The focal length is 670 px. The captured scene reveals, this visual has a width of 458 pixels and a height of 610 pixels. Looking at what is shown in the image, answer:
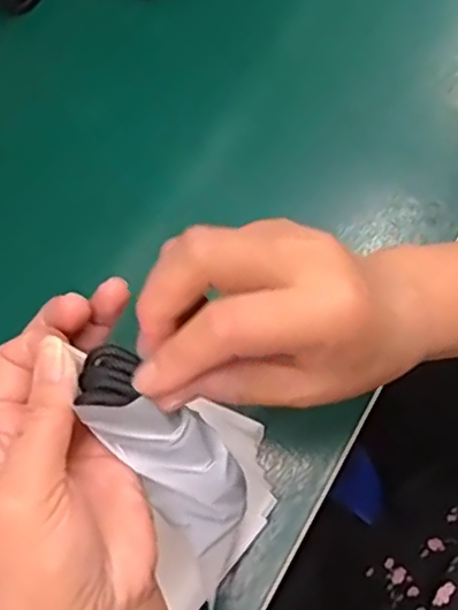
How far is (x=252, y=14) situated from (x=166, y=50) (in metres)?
0.072

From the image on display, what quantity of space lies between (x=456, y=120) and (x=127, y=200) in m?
0.257

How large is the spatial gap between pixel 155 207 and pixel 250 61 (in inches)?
5.40

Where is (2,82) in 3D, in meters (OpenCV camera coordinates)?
(-0.179, -0.176, 0.509)

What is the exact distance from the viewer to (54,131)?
0.528 metres

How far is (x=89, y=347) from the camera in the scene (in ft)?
0.950

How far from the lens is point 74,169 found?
534 mm

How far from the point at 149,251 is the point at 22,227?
0.343 feet

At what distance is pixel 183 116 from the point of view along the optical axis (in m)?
0.518

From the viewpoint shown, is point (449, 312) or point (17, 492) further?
point (449, 312)

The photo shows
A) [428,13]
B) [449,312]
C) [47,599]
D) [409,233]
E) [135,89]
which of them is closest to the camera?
[47,599]

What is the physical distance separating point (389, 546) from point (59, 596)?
24.7 centimetres

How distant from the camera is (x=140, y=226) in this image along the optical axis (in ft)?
1.769

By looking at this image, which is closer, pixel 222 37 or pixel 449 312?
pixel 449 312

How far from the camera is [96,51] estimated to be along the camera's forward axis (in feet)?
1.671

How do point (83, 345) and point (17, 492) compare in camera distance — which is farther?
point (83, 345)

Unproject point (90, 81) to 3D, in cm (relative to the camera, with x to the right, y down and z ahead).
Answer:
(-11.1, -17.9, 51.7)

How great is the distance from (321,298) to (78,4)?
0.379 m

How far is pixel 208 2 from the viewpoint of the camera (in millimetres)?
490

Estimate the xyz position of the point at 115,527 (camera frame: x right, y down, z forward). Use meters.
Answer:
(-0.041, 0.080, 0.248)

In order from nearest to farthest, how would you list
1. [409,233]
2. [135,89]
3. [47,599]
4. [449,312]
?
[47,599]
[449,312]
[409,233]
[135,89]

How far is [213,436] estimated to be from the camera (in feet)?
0.932

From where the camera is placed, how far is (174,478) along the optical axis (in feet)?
0.890
